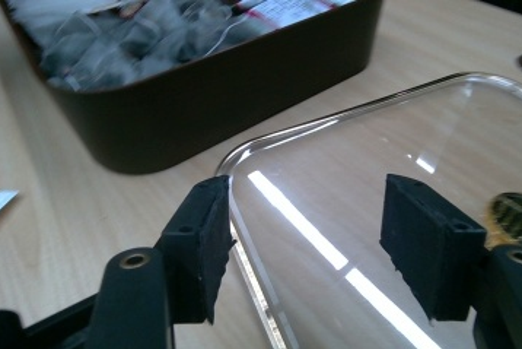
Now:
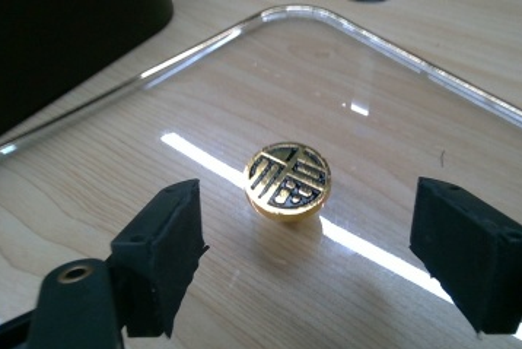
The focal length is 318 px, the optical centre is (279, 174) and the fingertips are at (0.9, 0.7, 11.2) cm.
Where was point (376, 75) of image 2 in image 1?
out of view
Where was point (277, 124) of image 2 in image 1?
[478, 174]
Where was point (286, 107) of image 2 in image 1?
[483, 160]
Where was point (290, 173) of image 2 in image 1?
out of view
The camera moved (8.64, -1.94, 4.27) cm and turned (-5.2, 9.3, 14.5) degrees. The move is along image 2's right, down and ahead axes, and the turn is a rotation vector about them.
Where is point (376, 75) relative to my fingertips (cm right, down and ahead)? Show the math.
Match in image 1: out of view, so can't triangulate
Depth: about 19.3 cm
Right of the camera = (x - centre x) * depth / focal length = (376 - 279) * 19.3 / 318 = 5.9 cm
Down from the camera = (y - centre y) * depth / focal length = (75 - 174) * 19.3 / 318 = -6.0 cm
Offset = (right, down, depth) - fingertips = (5.9, -6.0, 19.3) - (0.9, 0.7, 11.2) = (5.0, -6.7, 8.1) cm
Would the fingertips close on that exact spot? no
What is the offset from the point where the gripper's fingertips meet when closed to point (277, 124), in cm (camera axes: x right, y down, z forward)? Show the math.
Match in image 1: (478, 174)
Lens distortion: small
Corrected for the turn = (478, 174) rotated by (5.2, -9.3, -14.5) degrees = (405, 106)
Shift in x = 405 - 277 = 128 px
Pixels from centre = 405 - 279 = 126 px
Depth = (focal length * move right - pixels from centre * move ahead) / shift = (318 * 8.64 - 126 * 4.27) / 128 = (2747.52 - 538.02) / 128 = 2209.5 / 128 = 17.3 cm
Right of the camera = (x - centre x) * depth / focal length = (277 - 279) * 17.3 / 318 = -0.1 cm
Down from the camera = (y - centre y) * depth / focal length = (124 - 174) * 17.3 / 318 = -2.7 cm
Offset = (right, down, depth) - fingertips = (-0.1, -2.7, 17.3) - (0.9, 0.7, 11.2) = (-1.0, -3.4, 6.1) cm
Would the fingertips close on that exact spot? no
